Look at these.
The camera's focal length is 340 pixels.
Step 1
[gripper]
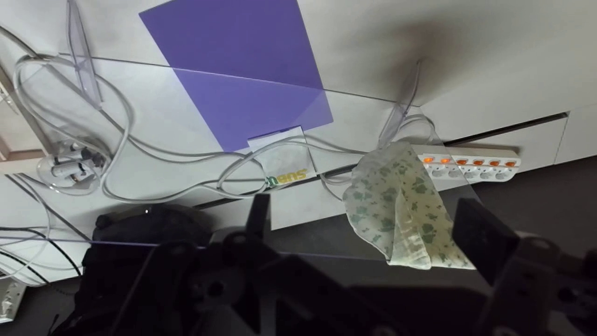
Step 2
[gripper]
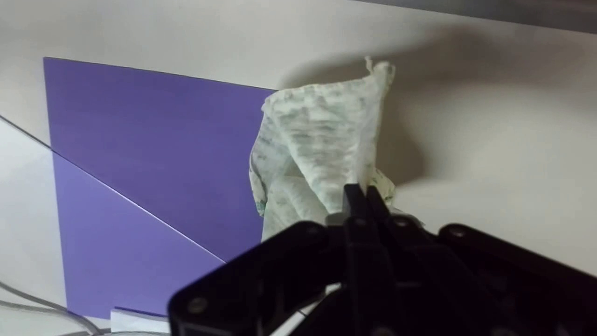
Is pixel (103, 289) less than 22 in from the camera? Yes.
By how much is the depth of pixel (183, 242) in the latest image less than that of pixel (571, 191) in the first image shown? 17.1 in.
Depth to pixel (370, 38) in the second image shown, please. 13.1 in.
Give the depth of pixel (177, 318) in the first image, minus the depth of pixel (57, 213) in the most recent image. -13.0 in.
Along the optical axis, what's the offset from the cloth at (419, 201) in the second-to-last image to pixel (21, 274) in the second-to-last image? 24.0 in.
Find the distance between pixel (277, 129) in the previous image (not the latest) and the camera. 29.5 in.
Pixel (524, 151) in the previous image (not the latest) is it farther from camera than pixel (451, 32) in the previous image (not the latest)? Yes.
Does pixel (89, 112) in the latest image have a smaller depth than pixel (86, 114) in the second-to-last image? Yes.
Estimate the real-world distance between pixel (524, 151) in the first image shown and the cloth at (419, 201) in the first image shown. 22.7 in.
